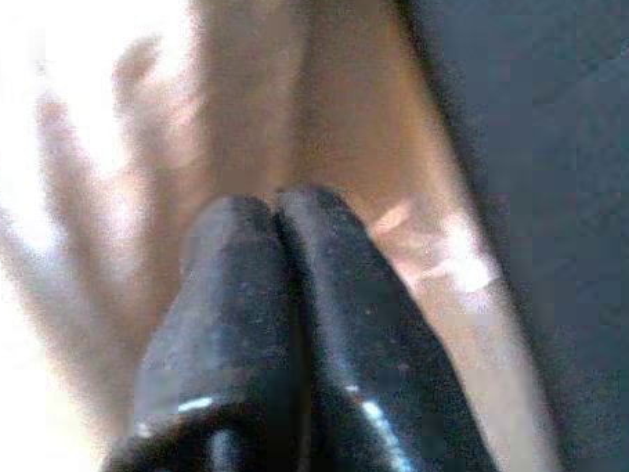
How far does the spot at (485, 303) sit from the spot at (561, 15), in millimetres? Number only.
148
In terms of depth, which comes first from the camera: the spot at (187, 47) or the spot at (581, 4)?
spot at (187, 47)
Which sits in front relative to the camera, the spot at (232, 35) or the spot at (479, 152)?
spot at (232, 35)
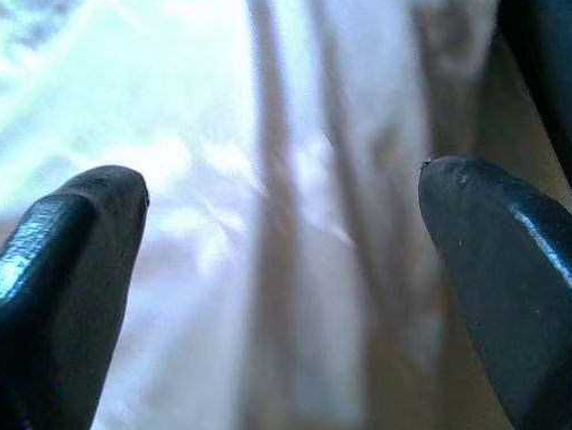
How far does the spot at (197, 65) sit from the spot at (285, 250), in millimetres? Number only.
136
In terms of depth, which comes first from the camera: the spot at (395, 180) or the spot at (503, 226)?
spot at (503, 226)
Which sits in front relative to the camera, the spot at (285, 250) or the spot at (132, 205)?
spot at (132, 205)
